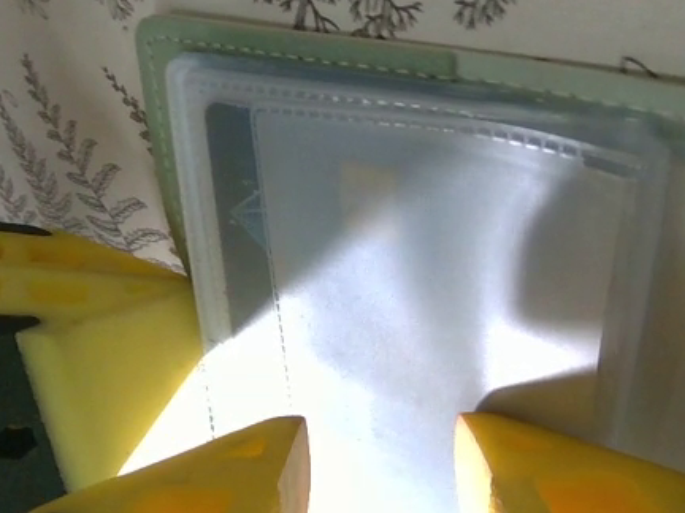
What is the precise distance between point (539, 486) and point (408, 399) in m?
0.04

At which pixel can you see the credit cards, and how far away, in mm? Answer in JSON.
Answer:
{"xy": [235, 225], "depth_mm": 109}

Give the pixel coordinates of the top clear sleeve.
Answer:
(422, 288)

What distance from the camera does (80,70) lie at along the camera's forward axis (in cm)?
12.8

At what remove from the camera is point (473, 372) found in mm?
93

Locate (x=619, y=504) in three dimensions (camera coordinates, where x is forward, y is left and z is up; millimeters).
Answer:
(68, -31, -27)

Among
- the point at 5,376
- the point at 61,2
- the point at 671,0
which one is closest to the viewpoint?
the point at 671,0

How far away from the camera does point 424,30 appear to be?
0.08 meters

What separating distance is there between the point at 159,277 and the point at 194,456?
0.05 metres

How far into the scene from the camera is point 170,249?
0.14 metres

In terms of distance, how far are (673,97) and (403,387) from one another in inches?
2.37

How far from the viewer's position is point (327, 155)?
92mm

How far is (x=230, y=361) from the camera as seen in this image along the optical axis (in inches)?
4.96

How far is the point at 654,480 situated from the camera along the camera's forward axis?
0.07 metres

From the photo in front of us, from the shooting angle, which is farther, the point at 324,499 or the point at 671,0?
the point at 324,499

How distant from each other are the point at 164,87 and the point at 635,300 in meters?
0.09

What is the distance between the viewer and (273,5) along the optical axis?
92mm

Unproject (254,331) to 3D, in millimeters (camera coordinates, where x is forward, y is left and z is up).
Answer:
(119, 16, -14)

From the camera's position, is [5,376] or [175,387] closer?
[5,376]
